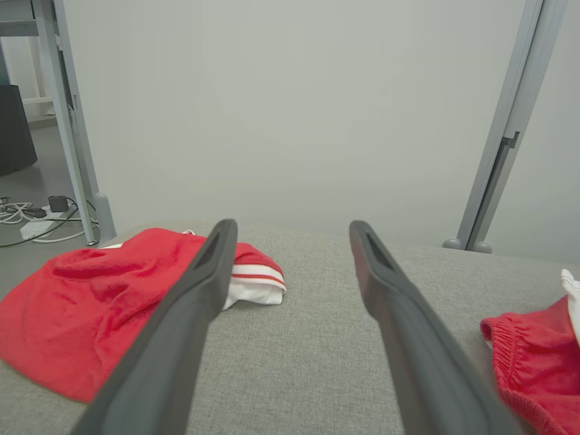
What is the distance between the camera and pixel (454,193), in cm?
=> 64.7
Of the two, pixel (116,57) and pixel (501,111), which one is farther back?
=> pixel (116,57)
Based on this photo, what's the distance between pixel (294,286) and pixel (454,193), in cm?
=> 50.5
Work out how far pixel (116,57) is from pixel (501,111). Answer in cm.
=> 84.7
Any idea how far pixel (313,127) is from pixel (400,138), in cm?
=> 19.0
How far back from the lens is pixel (415,47), in cm?
=> 54.6
How far from the camera would you say pixel (400,138) is, in cm?
=> 62.2
If I'm looking through this camera, how far away is pixel (294,286), in cm?
=> 32.5
